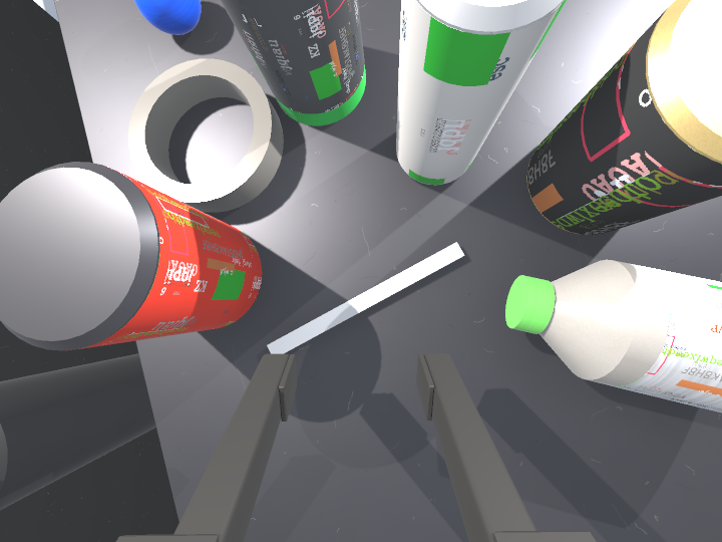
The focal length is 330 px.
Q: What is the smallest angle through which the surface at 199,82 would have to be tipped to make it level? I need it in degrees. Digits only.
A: 90
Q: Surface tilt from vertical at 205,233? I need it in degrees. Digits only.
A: 0
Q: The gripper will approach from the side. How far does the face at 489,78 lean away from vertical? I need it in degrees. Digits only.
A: 0
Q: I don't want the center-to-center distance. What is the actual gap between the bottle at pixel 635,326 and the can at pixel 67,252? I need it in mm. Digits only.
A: 156
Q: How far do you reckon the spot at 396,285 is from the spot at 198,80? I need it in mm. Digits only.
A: 196
